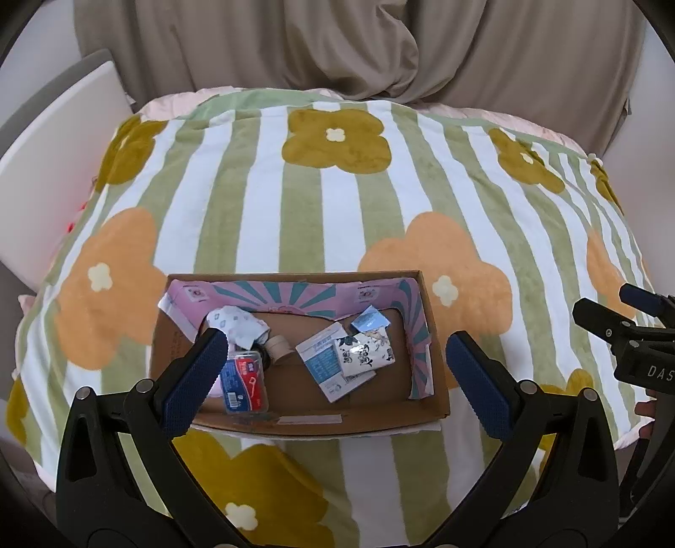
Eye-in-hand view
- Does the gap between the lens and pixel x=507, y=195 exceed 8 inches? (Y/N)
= Y
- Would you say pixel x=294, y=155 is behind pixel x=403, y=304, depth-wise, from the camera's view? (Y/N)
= Y
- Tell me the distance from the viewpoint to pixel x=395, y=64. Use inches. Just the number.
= 24.1
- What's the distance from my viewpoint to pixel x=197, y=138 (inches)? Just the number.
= 20.4
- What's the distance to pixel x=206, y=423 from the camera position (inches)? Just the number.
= 8.1
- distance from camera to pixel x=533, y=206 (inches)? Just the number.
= 19.4
